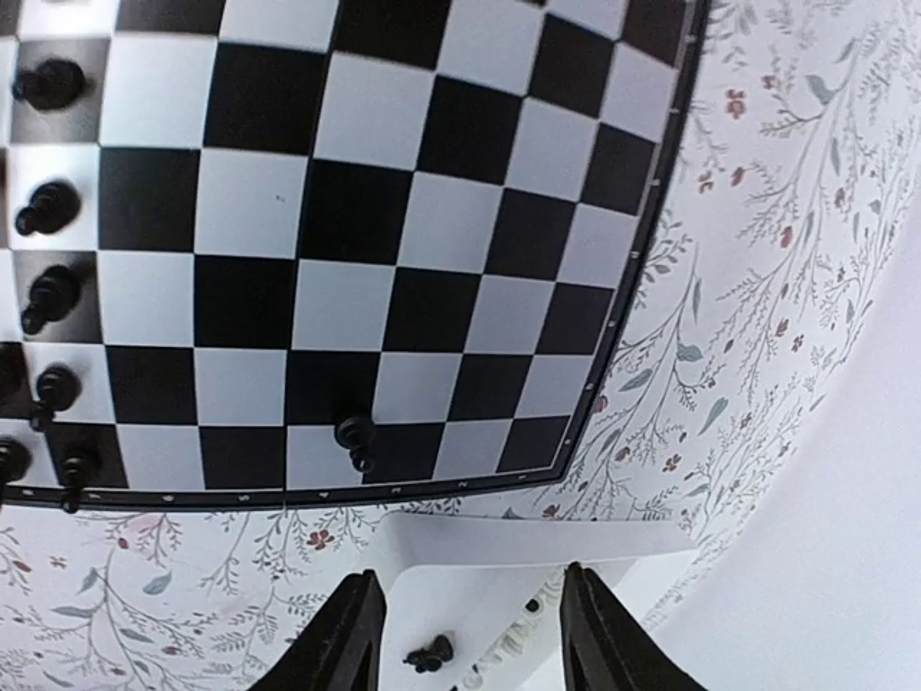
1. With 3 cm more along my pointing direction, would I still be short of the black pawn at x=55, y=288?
yes
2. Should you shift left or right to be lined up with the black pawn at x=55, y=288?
With respect to the fingers, the black pawn at x=55, y=288 is located on the left.
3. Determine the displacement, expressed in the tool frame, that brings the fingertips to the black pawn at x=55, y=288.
The TCP reaches the black pawn at x=55, y=288 after a tool-frame translation of 12.2 cm left, 5.4 cm up and 4.5 cm forward.
